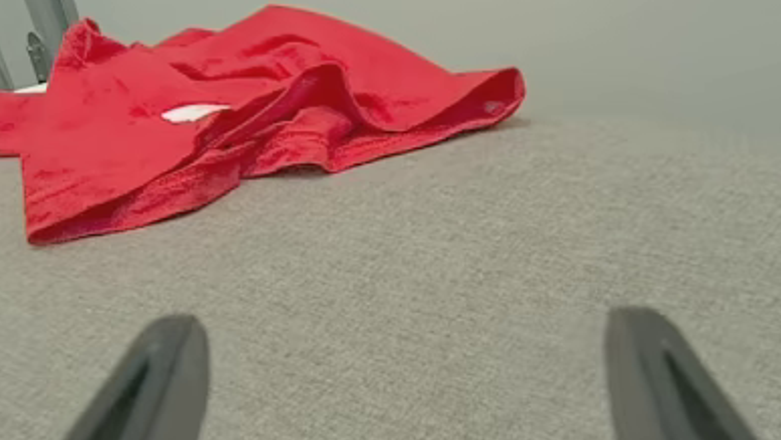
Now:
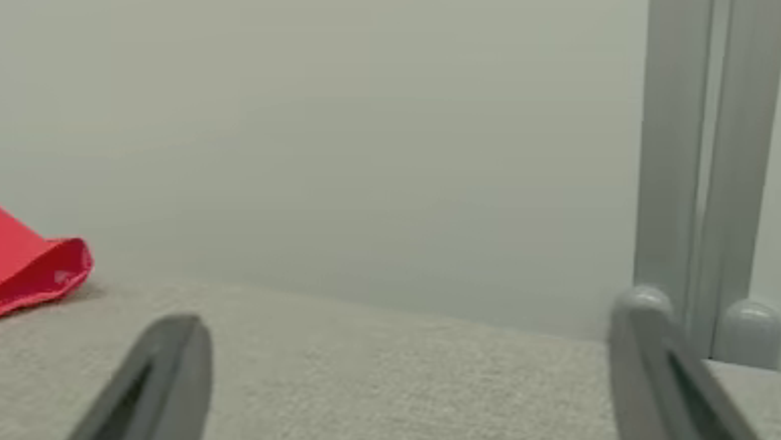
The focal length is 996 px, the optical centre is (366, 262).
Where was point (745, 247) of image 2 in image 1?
out of view
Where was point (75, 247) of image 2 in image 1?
[510, 76]
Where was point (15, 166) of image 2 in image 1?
hidden
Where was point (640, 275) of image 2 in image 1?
out of view
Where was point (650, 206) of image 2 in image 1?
out of view
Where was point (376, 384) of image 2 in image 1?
out of view
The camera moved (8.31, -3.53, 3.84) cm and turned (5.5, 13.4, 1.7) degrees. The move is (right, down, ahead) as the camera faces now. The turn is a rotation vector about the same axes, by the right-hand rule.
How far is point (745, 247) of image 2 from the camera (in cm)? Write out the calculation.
In image 1: out of view, so can't triangulate
Depth by eye ≈ 63.1 cm
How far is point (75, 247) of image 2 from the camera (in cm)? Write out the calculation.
In image 1: (510, 76)
Lens distortion: small
Corrected for the turn = (510, 76) rotated by (-5.5, -13.4, -1.7) degrees = (271, 174)
Shift in x = 271 − 75 = 196 px
Pixels from centre = 271 − 366 = -95 px
Depth = (focal length × move right − pixels from centre × move ahead) / shift = (996 × 8.31 − (-95) × 3.84) / 196 = (8276.76 − (-364.8)) / 196 = 8641.56 / 196 = 44.1 cm
